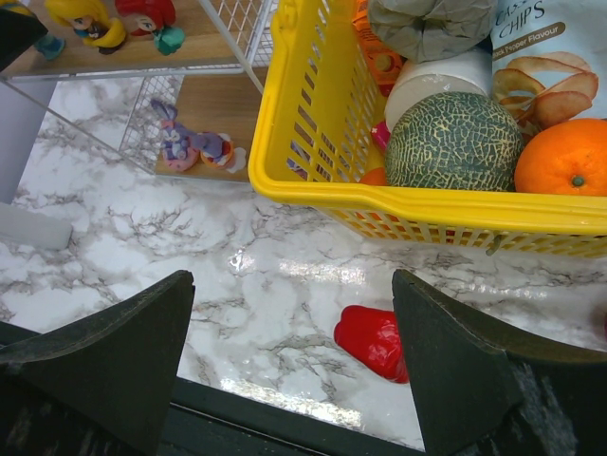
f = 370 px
How far does pixel [460, 117] lie from the point of view of this shot? No need to be exact. About 11 inches
Any idea how far pixel [371, 268] is from pixel [139, 252]? No need to be exact. About 14 inches
which one is more distant pixel [82, 425] or pixel [456, 290] Pixel [456, 290]
What distance is pixel [371, 268] from the camera at? No need to be exact. About 18 inches
How much farther than pixel [532, 229] is pixel [139, 252] from the camera? No need to be exact. About 15 inches
